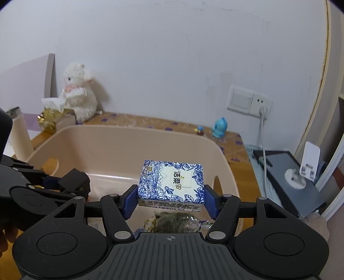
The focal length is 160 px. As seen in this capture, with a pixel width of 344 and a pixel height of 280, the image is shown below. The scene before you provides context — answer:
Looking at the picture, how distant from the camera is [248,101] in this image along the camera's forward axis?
1.711ft

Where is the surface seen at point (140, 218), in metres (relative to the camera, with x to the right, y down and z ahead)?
(-0.055, 0.118, 0.259)

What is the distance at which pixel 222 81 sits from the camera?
50.5 centimetres

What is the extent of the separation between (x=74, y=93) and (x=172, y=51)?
372 mm

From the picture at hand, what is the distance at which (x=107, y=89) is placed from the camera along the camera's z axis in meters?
0.578

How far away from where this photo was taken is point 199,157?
0.948 ft

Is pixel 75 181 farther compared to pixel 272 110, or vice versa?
pixel 272 110

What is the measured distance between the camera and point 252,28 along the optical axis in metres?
0.373

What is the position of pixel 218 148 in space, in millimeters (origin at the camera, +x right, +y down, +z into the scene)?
(75, -3, 252)

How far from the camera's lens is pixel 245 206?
0.085 meters

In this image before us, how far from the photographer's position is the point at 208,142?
27.0cm

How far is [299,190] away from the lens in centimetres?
39.7

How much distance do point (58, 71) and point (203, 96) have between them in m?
0.672

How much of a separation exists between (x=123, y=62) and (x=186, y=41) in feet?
0.797

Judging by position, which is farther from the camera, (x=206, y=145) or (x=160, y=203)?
(x=206, y=145)

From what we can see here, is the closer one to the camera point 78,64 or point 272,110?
point 78,64

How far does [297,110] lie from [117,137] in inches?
26.17
